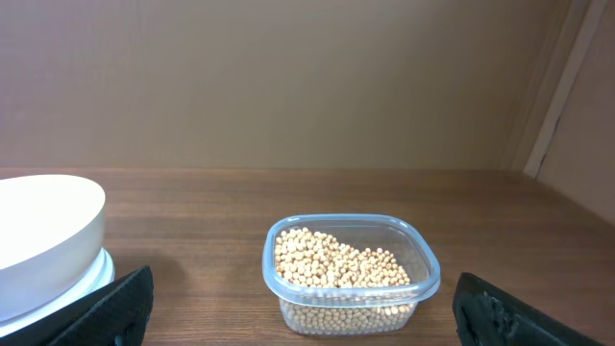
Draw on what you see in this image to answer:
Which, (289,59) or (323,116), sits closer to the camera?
(289,59)

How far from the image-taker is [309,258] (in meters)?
0.29

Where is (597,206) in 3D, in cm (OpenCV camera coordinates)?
(50.6, 5.8, 53.4)

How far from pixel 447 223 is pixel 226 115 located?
425 mm

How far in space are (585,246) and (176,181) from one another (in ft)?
2.14

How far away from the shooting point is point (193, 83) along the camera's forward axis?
0.56m

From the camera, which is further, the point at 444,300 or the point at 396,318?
the point at 444,300

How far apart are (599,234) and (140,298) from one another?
0.63 meters

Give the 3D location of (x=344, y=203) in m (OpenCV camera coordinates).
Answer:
(0.067, 0.052, 0.522)

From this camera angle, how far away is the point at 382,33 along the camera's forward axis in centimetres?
54.5

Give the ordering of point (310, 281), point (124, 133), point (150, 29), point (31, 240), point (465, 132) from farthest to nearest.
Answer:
point (465, 132) > point (124, 133) > point (150, 29) > point (31, 240) > point (310, 281)

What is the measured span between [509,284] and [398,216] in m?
0.17

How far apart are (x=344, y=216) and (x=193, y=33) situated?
40.4 cm

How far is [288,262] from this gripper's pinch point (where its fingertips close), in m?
0.19

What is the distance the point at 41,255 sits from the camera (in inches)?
9.11

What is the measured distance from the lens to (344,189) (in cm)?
56.6

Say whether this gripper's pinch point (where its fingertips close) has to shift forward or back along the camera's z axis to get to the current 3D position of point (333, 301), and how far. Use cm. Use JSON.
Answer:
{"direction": "forward", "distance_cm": 15.0}

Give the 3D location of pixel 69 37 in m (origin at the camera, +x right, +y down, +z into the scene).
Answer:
(-0.387, -0.222, 0.508)

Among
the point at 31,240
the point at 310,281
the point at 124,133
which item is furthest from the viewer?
the point at 124,133

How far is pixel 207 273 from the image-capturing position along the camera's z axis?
361 mm

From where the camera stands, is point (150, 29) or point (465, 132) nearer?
point (150, 29)

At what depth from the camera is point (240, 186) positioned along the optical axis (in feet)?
1.84

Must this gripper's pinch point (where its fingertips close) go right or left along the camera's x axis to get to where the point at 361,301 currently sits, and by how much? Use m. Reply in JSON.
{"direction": "right", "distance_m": 0.046}

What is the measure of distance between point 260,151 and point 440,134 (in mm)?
368

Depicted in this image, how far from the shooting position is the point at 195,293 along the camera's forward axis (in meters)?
0.33

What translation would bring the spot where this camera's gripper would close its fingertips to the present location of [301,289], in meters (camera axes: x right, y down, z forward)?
(-0.002, 0.058, 0.152)

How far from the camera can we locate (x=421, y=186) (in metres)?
0.59
